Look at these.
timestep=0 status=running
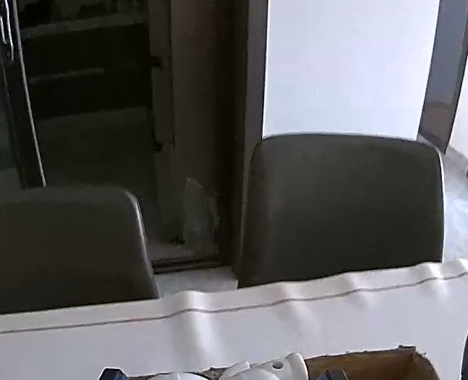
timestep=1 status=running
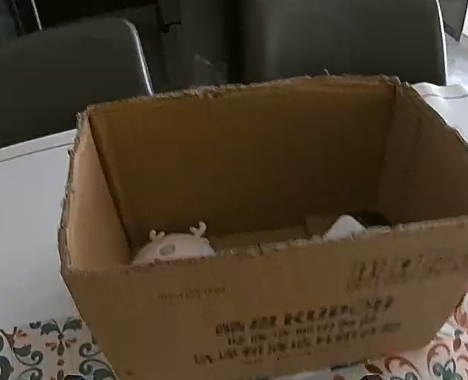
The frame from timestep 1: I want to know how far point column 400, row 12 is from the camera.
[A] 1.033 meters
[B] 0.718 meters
[B] 0.718 meters
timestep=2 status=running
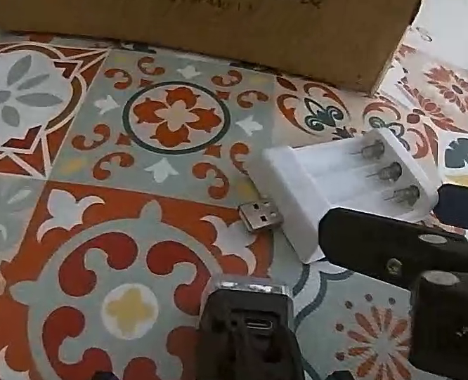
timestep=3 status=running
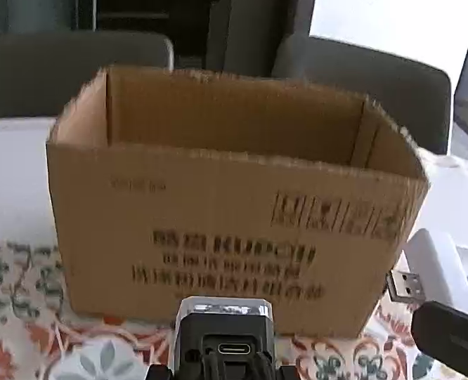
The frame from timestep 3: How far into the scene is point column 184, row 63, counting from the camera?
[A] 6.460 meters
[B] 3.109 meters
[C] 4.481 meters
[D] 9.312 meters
[B] 3.109 meters
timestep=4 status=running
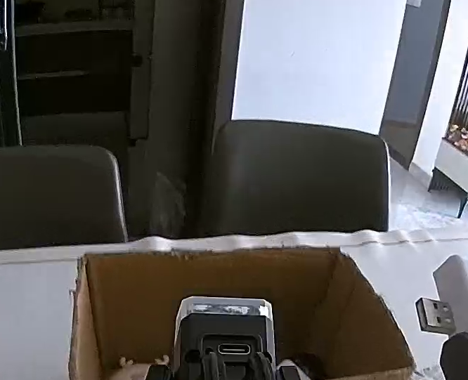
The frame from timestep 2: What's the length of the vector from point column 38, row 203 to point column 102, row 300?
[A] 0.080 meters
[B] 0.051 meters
[B] 0.051 meters
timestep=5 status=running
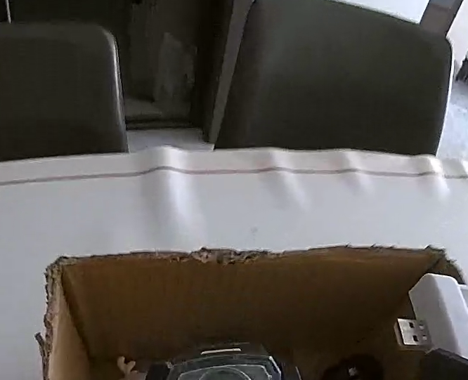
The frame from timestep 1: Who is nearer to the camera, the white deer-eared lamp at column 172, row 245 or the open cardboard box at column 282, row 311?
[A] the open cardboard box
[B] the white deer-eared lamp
[A] the open cardboard box
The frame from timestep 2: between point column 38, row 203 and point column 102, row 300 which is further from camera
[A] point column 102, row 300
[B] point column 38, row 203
[B] point column 38, row 203
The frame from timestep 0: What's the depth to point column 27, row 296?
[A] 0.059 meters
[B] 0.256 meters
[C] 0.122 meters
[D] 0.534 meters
[D] 0.534 meters
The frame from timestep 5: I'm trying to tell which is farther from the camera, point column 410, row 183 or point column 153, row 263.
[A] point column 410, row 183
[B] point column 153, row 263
[A] point column 410, row 183
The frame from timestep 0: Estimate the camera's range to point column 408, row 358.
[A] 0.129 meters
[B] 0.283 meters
[B] 0.283 meters
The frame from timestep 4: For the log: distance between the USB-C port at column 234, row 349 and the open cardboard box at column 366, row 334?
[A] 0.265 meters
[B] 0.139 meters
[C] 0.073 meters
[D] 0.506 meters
[A] 0.265 meters
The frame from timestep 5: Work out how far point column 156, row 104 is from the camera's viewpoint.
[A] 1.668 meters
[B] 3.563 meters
[A] 1.668 meters
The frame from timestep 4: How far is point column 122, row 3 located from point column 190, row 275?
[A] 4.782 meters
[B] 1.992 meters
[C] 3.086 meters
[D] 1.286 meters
[C] 3.086 meters
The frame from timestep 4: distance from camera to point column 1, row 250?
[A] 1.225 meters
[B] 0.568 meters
[B] 0.568 meters
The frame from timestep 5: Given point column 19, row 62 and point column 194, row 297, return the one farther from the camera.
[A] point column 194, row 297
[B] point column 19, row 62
[B] point column 19, row 62
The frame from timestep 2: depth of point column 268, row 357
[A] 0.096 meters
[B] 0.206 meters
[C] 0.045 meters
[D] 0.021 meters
[A] 0.096 meters
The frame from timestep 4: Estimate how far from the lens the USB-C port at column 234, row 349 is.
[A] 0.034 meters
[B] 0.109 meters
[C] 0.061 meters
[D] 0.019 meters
[B] 0.109 meters
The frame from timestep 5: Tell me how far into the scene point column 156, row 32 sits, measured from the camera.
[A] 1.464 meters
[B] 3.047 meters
[A] 1.464 meters
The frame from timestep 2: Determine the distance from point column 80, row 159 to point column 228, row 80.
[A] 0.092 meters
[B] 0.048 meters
[A] 0.092 meters
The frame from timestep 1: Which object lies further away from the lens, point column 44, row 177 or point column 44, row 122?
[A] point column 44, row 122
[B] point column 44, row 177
[A] point column 44, row 122
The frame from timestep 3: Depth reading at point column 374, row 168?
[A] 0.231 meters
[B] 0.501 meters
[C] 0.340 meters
[C] 0.340 meters
